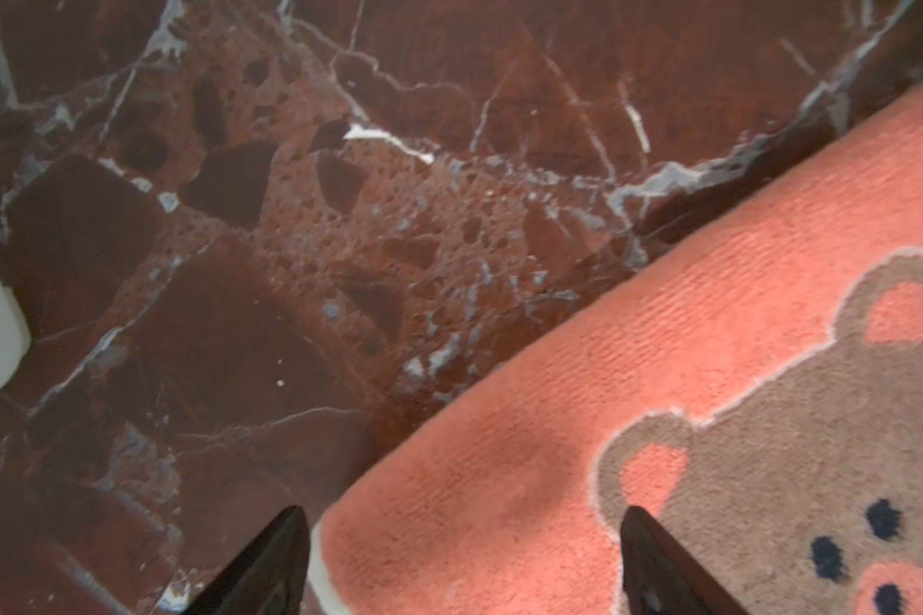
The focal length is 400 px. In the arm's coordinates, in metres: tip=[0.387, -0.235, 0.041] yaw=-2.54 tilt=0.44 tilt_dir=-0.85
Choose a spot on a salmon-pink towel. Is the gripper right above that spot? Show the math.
Salmon-pink towel: pixel (794, 392)
Spot straight below the gripper: (465, 499)
Gap right in the image ~ 0.097 m
Gap up in the image ~ 0.026 m
Image right, in the arm's axes = (cos(yaw), sin(yaw)) = (cos(-2.54), sin(-2.54)) = (-0.824, -0.566)
Image up, in the arm's axes = (-sin(yaw), cos(yaw)) = (0.566, -0.824)
Move = gap right * image right + gap up * image up = 0.097 * (-0.824, -0.566) + 0.026 * (0.566, -0.824) = (-0.065, -0.076) m
Goal = tip + move = (0.387, -0.235) + (-0.065, -0.076) = (0.322, -0.311) m
Distance to move = sqrt((-0.065)**2 + (-0.076)**2) = 0.100 m
Lined up (within 0.02 m)? 0.100 >= 0.02, so no
